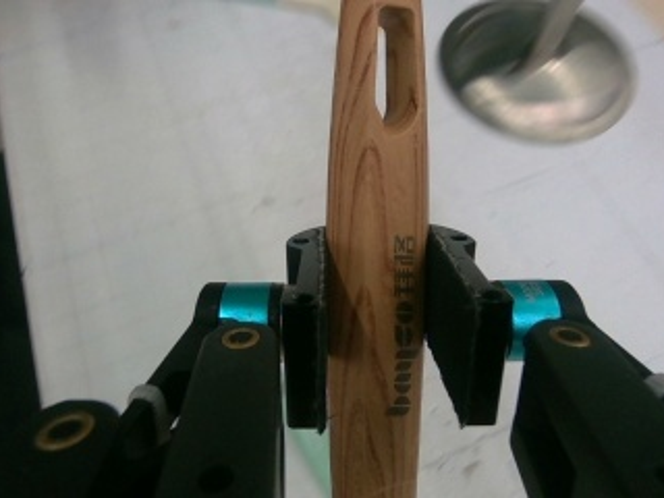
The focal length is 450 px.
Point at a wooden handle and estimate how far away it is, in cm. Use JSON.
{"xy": [376, 196], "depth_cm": 8.9}
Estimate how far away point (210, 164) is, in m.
0.314
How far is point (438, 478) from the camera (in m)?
0.232
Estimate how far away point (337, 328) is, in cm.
9.5
